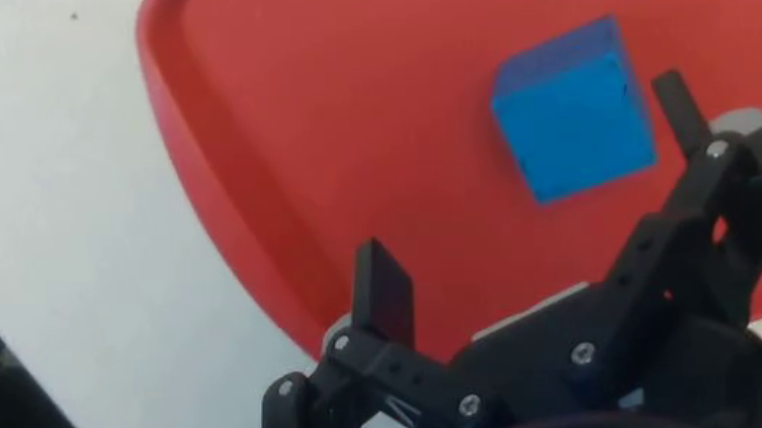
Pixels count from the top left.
<question>With respect to the red tray at <318, 67>, what is the relative position of the large blue cube at <571, 110> along the camera's left/right, up/down and forward/back axes? In mm, please.</question>
<answer>right: 100 millimetres, then down: 32 millimetres, then back: 60 millimetres</answer>
<question>Is the large blue cube at <571, 110> less wide than 21 millimetres? Answer yes or no.</question>
<answer>no</answer>
